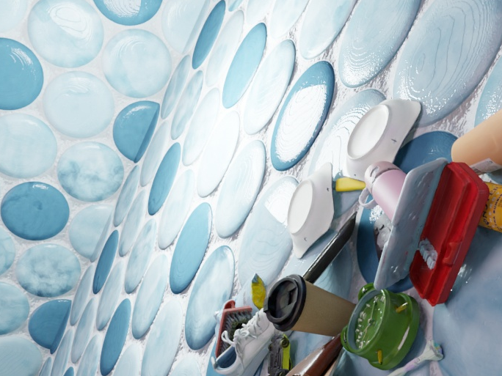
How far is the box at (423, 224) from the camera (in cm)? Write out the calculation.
Edges: (463, 163), (422, 298)
Physical span across the line of sight ≈ 18.5 cm
Span in pixels = √((463 - 422)² + (298 - 163)²) = 141 px
Focal length ≈ 670 px
Distance = focal length · physical span / span in pixels = 670 · 18.5 / 141 = 87.9 cm
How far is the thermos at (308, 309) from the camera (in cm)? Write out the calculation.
Edges: (269, 292), (342, 330)
Physical span across the line of sight ≈ 13.1 cm
Span in pixels = √((342 - 269)² + (330 - 292)²) = 82 px
Distance = focal length · physical span / span in pixels = 670 · 13.1 / 82 = 107.0 cm
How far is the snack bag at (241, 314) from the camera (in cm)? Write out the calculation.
Edges: (265, 287), (215, 347)
Physical span across the line of sight ≈ 16.9 cm
Span in pixels = √((265 - 215)² + (347 - 287)²) = 78 px
Distance = focal length · physical span / span in pixels = 670 · 16.9 / 78 = 145.2 cm
